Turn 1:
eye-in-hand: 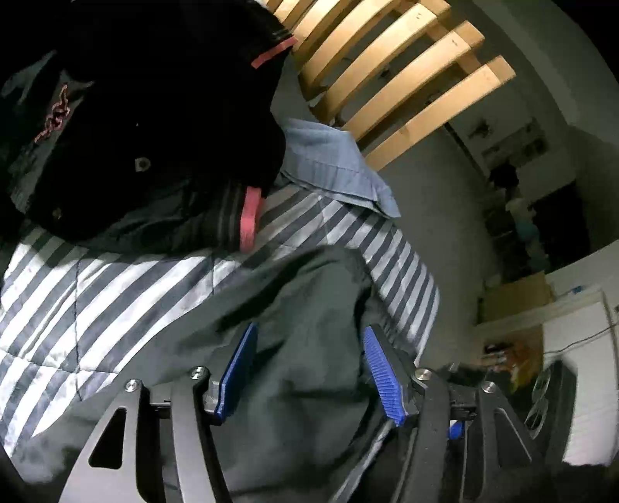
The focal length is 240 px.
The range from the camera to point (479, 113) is 103.2 inches.
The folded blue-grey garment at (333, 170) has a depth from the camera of 10.6 inches.
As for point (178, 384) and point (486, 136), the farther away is point (486, 136).
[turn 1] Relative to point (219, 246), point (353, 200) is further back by 3.8 inches.
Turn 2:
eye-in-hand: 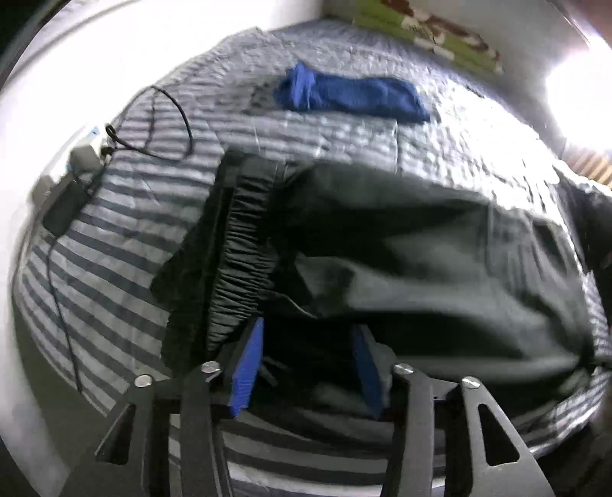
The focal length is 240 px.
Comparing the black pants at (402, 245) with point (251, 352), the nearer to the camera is point (251, 352).
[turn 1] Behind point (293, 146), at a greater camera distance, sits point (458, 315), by 53.0 inches.
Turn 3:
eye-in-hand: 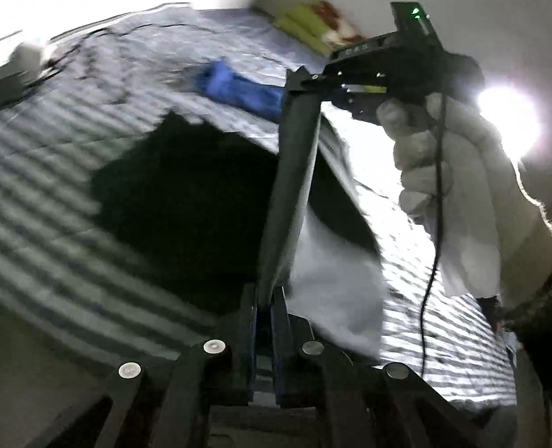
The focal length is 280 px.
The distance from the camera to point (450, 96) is 6.4 inches.
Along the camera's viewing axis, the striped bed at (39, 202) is 7.0 inches out.
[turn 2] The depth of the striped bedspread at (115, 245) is 6.7 inches.
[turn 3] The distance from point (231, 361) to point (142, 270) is 6.3 inches.
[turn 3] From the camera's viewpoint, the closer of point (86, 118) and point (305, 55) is point (86, 118).
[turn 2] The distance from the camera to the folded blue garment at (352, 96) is 10.8 inches.
